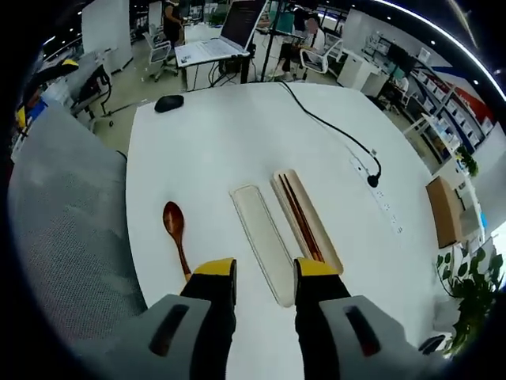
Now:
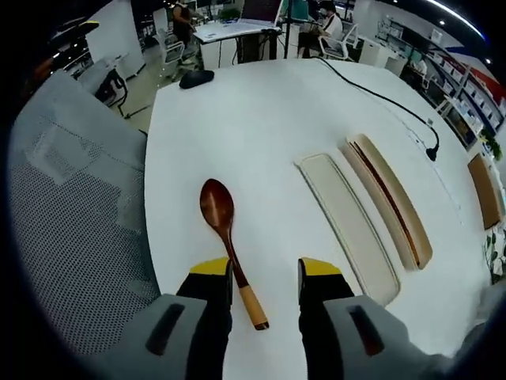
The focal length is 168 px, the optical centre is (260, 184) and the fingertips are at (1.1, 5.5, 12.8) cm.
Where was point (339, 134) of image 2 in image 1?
[272, 167]
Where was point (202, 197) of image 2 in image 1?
[164, 214]
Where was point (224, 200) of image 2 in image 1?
[178, 216]
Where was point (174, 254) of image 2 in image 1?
[145, 252]
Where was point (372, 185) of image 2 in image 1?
[288, 213]
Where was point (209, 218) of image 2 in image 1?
[167, 227]
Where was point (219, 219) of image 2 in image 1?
[173, 228]
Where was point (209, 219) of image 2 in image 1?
[167, 228]
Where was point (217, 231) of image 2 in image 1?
[172, 236]
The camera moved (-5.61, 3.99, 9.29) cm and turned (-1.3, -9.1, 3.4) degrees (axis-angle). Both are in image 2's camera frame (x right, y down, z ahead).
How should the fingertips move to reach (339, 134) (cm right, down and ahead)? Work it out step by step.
In image 1: (272, 167)
Lens distortion: too large to triangulate
Depth: about 26.8 cm
Right of the camera: about 14.1 cm
Down from the camera: about -9.1 cm
From the fingertips = (right, down, depth) - fingertips = (14.1, -9.1, 26.8) - (1.1, 5.5, 12.8) = (13.0, -14.6, 14.0) cm
If I closed now, would that point be between the fingertips? no
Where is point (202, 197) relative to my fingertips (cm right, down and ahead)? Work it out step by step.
In image 1: (164, 214)
Lens distortion: too large to triangulate
Depth: about 19.2 cm
Right of the camera: about -7.0 cm
Down from the camera: about 1.5 cm
From the fingertips = (right, down, depth) - fingertips = (-7.0, 1.5, 19.2) - (1.1, 5.5, 12.8) = (-8.1, -4.0, 6.4) cm
If I closed now, would that point be between the fingertips? no
